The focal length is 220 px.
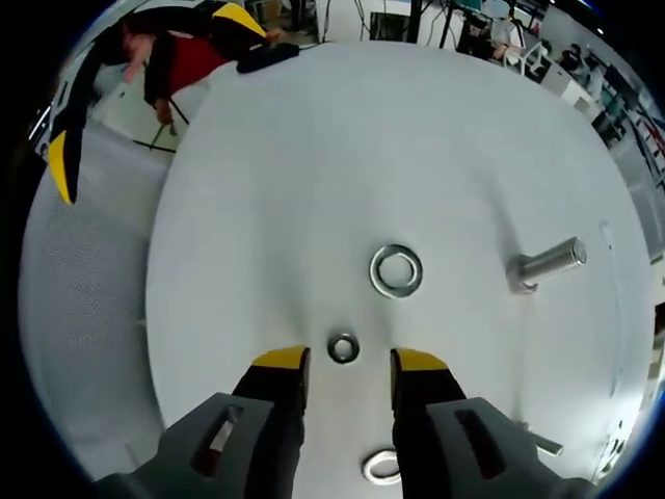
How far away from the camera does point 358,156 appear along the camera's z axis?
16.4 cm

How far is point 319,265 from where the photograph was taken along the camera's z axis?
137mm

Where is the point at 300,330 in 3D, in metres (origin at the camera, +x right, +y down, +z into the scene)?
(-0.024, 0.045, 0.124)

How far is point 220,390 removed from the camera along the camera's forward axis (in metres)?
0.111

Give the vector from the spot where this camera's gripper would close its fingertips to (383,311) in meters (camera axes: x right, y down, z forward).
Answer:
(0.022, -0.028, 0.001)

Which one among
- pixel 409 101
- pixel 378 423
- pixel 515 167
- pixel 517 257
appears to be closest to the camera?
pixel 378 423

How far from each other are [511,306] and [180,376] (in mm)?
250

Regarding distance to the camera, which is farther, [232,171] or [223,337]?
[232,171]

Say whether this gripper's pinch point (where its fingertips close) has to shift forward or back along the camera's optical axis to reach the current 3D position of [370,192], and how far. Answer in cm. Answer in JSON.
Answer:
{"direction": "forward", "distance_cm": 2.7}

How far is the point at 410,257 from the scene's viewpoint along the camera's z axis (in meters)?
0.135

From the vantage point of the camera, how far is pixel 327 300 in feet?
0.425

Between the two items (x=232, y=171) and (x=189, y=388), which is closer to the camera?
(x=189, y=388)

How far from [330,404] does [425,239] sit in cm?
12.1

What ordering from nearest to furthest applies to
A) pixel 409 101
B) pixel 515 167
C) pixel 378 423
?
pixel 378 423 → pixel 515 167 → pixel 409 101

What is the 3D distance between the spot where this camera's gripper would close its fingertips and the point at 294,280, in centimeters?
5.7

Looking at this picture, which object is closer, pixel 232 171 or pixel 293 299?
pixel 293 299

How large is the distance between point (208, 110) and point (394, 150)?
24.6cm

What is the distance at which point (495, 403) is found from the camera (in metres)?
0.100

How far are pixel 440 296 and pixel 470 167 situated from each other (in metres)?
0.119

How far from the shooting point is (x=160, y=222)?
0.154 meters

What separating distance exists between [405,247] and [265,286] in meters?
0.093

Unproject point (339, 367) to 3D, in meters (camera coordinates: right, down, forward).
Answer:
(-0.001, 0.066, 0.117)

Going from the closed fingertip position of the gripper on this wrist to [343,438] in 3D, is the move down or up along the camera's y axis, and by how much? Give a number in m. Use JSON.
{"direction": "down", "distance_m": 0.052}

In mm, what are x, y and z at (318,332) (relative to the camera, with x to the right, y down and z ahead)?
(-13, 46, 124)

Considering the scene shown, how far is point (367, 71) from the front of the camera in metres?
0.217

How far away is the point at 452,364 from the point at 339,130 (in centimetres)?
20.3

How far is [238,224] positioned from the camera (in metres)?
0.148
